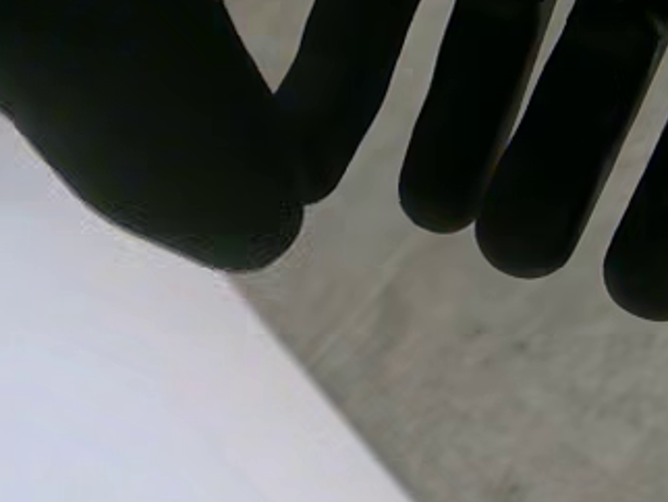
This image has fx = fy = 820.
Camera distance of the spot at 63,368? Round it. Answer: 22 inches.
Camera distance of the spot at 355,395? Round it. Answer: 29 inches.
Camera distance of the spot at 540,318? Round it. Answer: 26 inches.
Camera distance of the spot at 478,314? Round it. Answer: 27 inches.
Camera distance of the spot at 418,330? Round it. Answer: 28 inches.
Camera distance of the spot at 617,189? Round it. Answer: 25 inches.
